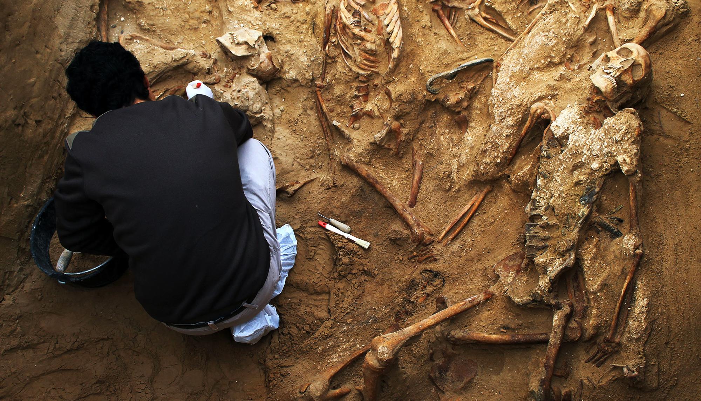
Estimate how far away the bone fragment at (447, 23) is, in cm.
337.5
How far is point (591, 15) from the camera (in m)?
2.725
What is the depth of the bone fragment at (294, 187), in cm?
343.9
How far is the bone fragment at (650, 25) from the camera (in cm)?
247.9
